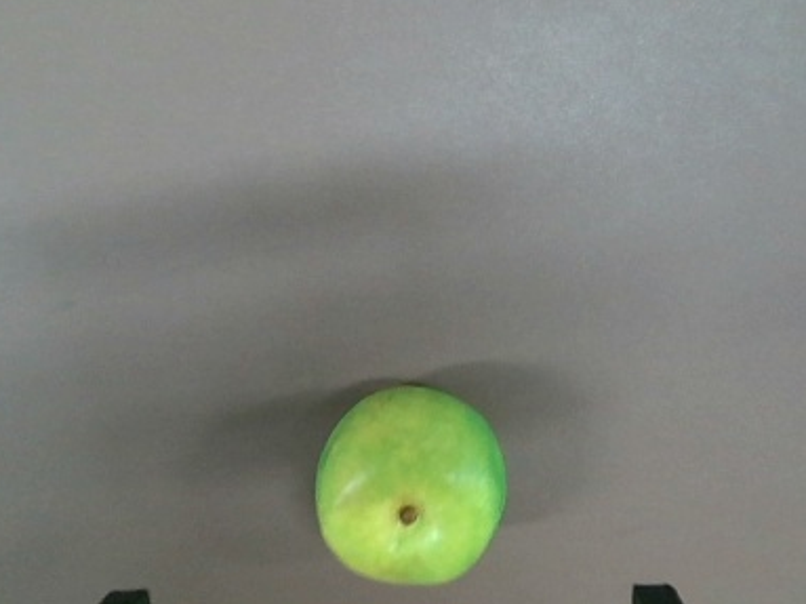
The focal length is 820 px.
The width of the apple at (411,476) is 79 mm.
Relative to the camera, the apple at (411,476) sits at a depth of 326 mm.
